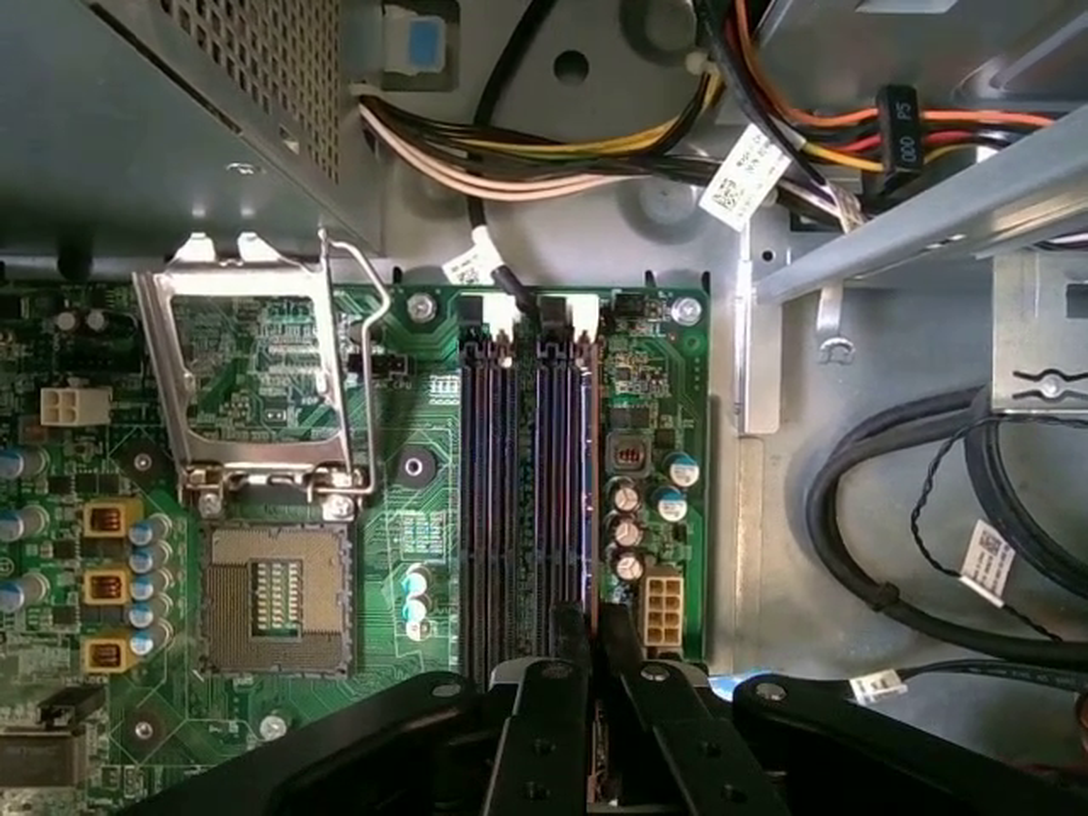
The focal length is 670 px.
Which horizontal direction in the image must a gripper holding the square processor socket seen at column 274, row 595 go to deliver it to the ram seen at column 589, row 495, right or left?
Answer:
Right
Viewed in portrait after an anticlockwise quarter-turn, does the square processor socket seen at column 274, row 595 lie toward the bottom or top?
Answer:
Bottom
